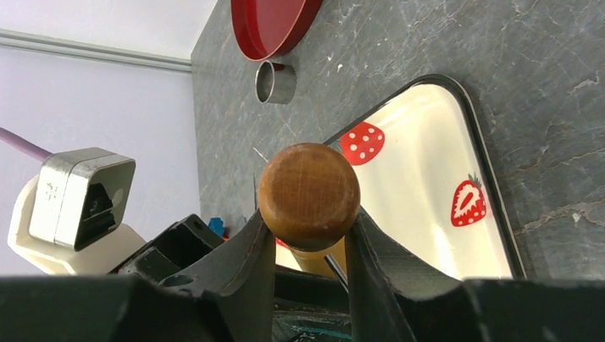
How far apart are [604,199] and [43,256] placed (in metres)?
0.293

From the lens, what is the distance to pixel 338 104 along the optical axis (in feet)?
1.361

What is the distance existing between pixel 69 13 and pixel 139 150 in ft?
1.085

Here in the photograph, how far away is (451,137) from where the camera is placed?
0.926 ft

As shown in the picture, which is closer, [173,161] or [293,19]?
[293,19]

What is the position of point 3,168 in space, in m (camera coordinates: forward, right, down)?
(0.780, -0.622, -0.004)

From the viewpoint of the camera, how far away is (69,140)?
853 mm

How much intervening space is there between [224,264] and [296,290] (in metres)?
0.130

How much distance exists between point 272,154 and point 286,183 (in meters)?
0.462

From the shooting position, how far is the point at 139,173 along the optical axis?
908 millimetres

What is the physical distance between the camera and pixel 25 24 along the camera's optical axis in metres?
0.831

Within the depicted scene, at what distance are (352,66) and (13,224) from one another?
0.320 metres

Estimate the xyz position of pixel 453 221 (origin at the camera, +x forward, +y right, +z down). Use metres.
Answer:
(0.280, 0.118, 0.039)

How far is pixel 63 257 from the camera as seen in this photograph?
6.97 inches

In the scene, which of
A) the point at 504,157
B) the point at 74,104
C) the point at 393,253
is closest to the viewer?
the point at 393,253

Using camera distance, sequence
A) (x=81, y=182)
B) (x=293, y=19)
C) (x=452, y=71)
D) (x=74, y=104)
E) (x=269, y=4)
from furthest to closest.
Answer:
(x=74, y=104), (x=269, y=4), (x=293, y=19), (x=452, y=71), (x=81, y=182)

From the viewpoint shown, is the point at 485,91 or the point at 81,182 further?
the point at 485,91

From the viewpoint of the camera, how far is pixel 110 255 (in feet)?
0.643

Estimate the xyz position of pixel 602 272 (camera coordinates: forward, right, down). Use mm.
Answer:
(198, 169, 57)

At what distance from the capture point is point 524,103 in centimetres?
23.6

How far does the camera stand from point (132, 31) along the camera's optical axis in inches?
34.98

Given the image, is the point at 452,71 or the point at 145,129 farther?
the point at 145,129

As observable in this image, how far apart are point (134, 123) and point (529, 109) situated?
0.908 metres
